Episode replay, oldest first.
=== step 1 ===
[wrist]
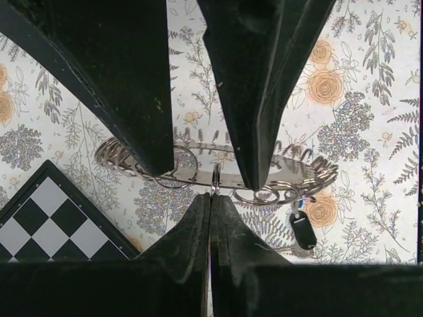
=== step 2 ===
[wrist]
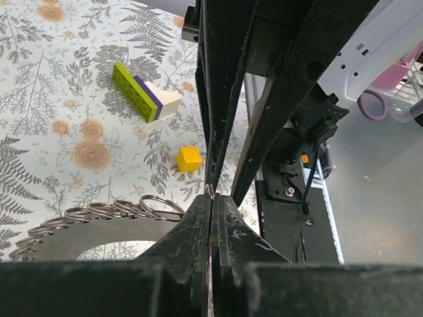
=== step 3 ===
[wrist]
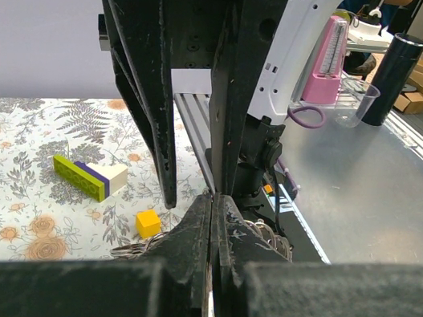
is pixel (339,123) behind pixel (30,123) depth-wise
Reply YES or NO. YES
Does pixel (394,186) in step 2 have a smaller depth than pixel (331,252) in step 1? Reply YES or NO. NO
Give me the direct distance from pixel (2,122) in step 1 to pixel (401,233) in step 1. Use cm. 51.6
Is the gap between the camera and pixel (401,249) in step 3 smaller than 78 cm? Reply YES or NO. YES
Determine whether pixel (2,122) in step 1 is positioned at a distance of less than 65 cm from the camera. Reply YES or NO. YES
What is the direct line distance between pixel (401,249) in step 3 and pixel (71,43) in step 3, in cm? 68.8
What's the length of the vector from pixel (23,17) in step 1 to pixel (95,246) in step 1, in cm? 38.0
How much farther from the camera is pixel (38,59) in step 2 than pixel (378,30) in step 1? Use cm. 10.9
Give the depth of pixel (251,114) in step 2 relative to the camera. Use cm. 60.1
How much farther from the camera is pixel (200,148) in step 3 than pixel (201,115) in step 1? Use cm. 22.3
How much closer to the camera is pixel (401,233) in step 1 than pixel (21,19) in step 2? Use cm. 13.4
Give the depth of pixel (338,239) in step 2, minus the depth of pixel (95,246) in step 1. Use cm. 9.4
